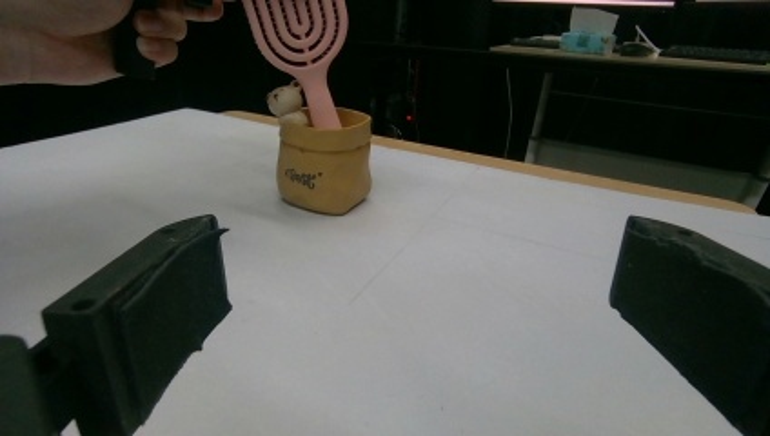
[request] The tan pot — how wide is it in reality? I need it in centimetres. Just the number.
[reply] 7.6
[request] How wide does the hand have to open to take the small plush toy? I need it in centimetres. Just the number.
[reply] 2.8
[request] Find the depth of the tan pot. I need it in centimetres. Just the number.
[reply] 32.0
